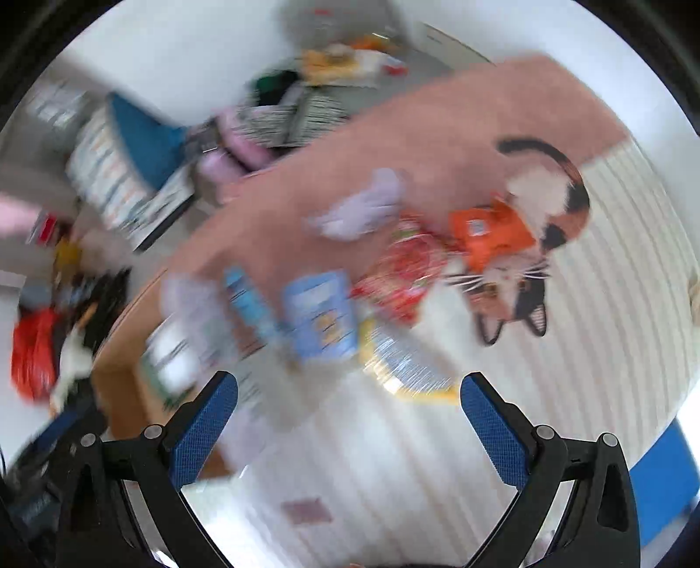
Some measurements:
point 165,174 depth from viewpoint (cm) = 78.4
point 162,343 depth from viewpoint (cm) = 31.9
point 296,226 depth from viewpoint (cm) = 34.7
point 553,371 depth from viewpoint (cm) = 23.5
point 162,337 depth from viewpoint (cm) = 32.2
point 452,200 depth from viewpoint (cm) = 29.3
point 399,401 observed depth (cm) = 28.6
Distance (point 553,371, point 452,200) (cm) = 23.8
